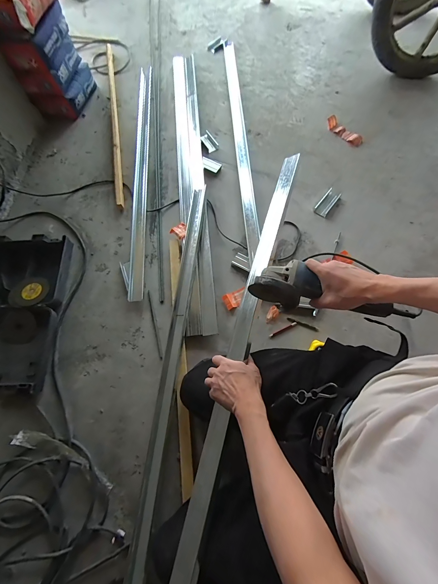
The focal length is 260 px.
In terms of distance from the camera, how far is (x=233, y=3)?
4.507 ft

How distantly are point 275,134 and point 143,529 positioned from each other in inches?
54.47

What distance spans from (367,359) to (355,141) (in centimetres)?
100.2

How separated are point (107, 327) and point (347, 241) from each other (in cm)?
85.6

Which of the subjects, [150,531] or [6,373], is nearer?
[150,531]

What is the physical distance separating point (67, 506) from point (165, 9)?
2197 mm

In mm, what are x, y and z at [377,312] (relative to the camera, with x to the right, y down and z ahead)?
(316, 41, 513)

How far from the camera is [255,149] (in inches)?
41.10

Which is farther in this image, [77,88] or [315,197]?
[77,88]

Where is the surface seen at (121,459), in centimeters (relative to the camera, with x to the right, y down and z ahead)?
(-25.5, 43.7, 67.0)

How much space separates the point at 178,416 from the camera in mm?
689

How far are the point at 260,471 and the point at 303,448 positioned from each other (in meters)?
0.092

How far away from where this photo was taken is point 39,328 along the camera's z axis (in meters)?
0.784

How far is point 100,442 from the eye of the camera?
0.685m

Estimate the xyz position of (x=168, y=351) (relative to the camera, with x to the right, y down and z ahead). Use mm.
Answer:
(-153, 179, 775)

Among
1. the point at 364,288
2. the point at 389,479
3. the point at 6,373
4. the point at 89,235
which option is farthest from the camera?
the point at 89,235

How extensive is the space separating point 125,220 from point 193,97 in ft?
2.163

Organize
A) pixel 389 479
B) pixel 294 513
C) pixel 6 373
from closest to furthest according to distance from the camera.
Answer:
pixel 389 479, pixel 294 513, pixel 6 373

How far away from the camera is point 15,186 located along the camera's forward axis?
3.215ft

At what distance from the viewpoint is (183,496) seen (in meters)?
0.625

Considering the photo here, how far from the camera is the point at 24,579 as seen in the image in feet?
1.894

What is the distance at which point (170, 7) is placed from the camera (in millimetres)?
1400

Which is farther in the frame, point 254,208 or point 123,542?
point 254,208
